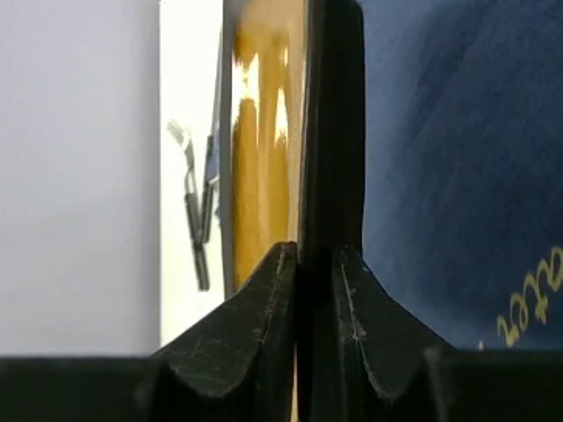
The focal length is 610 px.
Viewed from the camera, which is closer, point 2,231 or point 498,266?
point 498,266

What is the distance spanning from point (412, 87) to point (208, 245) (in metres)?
0.374

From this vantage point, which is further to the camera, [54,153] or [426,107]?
[54,153]

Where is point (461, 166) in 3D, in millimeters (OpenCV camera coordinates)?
(91, -23, 301)

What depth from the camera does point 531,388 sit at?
3.3 centimetres

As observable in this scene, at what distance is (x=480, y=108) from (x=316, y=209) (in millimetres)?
179

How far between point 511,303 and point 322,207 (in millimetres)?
162

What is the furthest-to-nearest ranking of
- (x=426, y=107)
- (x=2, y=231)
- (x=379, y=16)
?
(x=2, y=231) → (x=379, y=16) → (x=426, y=107)

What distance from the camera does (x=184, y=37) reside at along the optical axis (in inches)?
31.41

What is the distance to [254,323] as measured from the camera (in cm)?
9.5

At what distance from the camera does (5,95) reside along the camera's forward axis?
821 millimetres

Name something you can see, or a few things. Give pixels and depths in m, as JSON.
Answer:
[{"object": "plate", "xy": [310, 34], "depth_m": 0.150}]

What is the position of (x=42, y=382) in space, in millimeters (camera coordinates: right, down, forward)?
(-13, 9, 35)

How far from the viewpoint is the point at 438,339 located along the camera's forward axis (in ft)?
0.287

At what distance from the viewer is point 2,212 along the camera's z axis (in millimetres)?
803

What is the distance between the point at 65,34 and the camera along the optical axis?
86.3 cm

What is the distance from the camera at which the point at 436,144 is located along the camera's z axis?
0.319 metres

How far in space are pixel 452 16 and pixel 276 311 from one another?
25.6 cm
